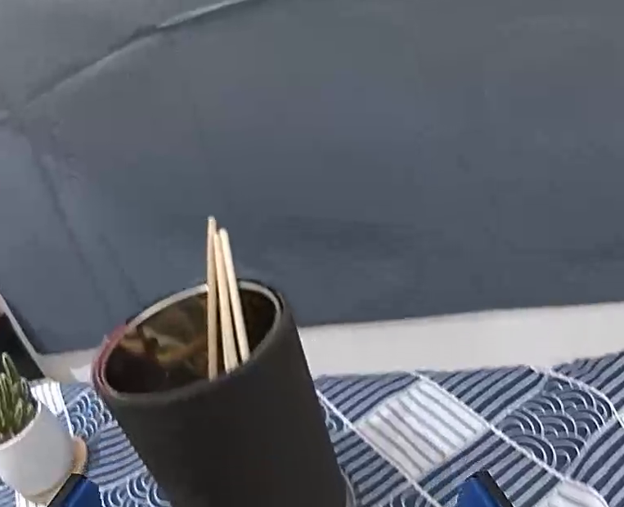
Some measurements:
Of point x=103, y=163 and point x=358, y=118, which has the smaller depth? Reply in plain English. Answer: That would be point x=358, y=118.
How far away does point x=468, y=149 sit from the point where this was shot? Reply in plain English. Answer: It's roughly 38.0 centimeters from the lens.
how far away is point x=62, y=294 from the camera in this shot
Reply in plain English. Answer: It's 55.6 centimeters away.
